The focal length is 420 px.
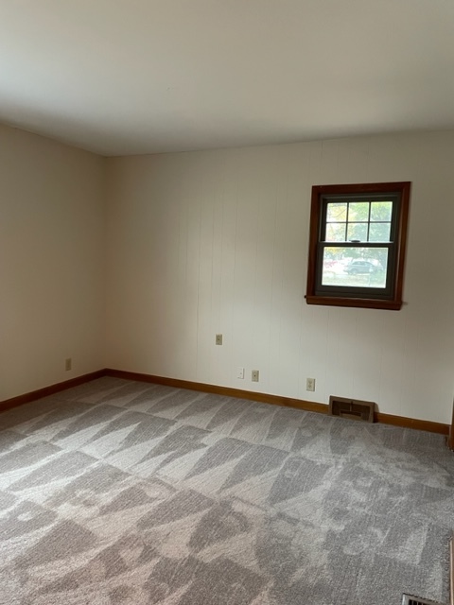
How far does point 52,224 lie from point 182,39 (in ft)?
8.38

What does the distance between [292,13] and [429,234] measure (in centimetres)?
223

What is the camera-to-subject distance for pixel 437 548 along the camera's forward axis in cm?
204

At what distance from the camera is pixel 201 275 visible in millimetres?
4262

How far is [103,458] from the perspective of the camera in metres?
2.86

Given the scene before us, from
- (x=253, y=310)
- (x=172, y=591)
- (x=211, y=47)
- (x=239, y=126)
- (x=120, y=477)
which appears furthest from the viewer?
(x=253, y=310)

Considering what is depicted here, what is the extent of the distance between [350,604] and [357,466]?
1237 millimetres

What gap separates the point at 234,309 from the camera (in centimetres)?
414

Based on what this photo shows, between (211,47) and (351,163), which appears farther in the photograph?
(351,163)

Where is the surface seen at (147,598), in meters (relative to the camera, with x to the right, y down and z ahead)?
(-0.32, 1.19, 1.68)

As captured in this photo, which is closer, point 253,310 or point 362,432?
point 362,432

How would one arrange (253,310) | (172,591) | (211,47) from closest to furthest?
(172,591) < (211,47) < (253,310)

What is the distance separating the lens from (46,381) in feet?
13.4

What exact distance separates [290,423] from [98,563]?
2.05m

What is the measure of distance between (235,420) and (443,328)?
187cm

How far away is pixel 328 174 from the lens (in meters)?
3.68

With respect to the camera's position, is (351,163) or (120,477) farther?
(351,163)

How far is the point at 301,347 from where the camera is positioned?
3893 mm

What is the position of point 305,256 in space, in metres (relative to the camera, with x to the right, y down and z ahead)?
(0.71, -0.42, 3.80)

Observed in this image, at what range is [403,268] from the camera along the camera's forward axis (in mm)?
3459

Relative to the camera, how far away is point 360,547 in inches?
80.0

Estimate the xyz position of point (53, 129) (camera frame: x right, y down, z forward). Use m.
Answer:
(-1.48, -1.48, 3.57)

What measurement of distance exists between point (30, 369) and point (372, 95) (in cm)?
357
